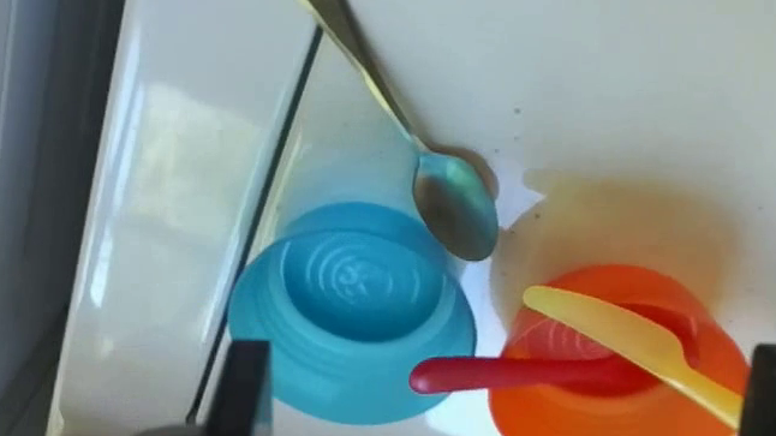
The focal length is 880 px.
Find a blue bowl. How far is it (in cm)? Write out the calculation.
Location: (350, 296)
Endpoints: (288, 224), (422, 411)
Apparent size = sqrt((422 - 288)^2 + (411 - 224)^2) = 230 px
Actual size: about 12.1 cm
Depth = focal length * actual size / apparent size = 880 * 12.1 / 230 = 46.3 cm
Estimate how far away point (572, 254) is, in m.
0.425
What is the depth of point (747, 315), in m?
0.432
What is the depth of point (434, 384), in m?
0.394
